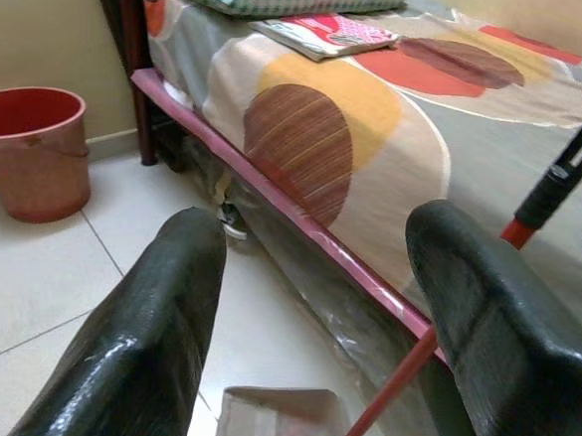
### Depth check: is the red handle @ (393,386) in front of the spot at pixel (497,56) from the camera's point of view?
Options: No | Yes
Yes

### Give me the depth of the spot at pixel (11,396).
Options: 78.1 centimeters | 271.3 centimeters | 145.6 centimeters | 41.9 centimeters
78.1 centimeters

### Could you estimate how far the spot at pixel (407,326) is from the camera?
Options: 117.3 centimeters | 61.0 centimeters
61.0 centimeters

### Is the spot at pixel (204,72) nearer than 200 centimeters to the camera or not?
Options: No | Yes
Yes

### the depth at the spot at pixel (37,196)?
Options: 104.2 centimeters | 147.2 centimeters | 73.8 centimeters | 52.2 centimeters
104.2 centimeters

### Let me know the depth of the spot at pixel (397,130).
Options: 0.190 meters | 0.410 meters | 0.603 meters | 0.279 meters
0.603 meters

